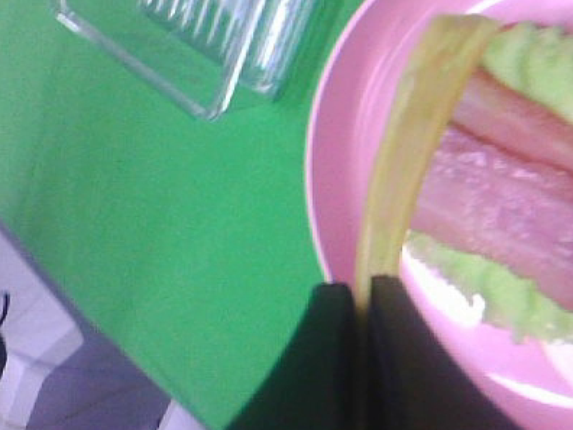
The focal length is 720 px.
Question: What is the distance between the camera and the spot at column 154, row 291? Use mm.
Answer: 455 mm.

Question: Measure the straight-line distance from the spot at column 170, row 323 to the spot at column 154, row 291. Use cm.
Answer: 2.2 cm.

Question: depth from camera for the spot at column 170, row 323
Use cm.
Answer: 45.0 cm.

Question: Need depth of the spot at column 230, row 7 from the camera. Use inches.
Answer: 14.8 in.

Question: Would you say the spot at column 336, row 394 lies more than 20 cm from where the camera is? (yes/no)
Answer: No.

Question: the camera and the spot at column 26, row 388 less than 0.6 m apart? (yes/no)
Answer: No.

